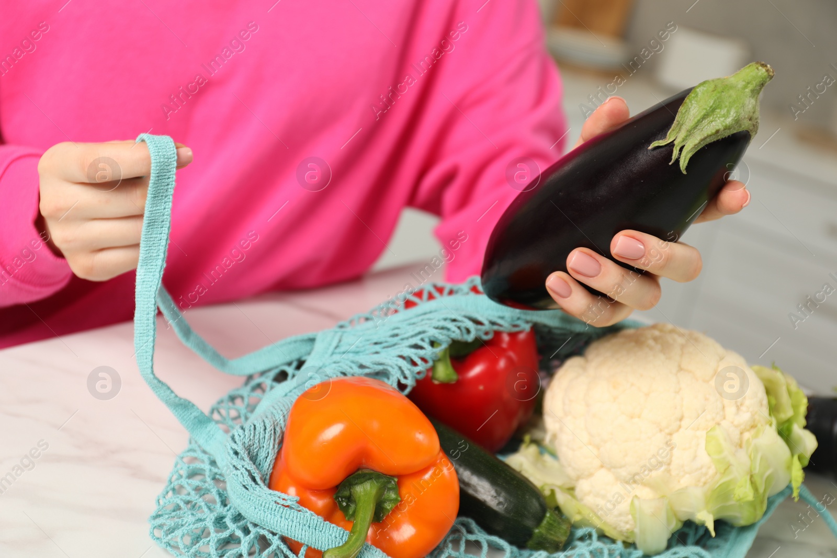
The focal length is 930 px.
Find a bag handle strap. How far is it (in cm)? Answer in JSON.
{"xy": [151, 287], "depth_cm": 55.7}
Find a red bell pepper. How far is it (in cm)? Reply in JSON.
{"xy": [482, 386], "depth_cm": 63.1}
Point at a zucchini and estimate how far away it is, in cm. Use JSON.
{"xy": [501, 496], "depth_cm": 56.4}
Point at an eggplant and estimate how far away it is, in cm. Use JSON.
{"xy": [624, 185], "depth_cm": 55.1}
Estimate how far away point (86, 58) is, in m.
0.71
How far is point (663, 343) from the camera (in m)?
0.62
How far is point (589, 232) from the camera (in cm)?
57.0
